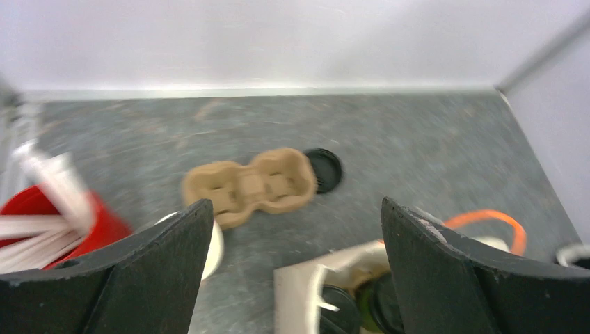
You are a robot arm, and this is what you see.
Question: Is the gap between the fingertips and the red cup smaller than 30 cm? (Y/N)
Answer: N

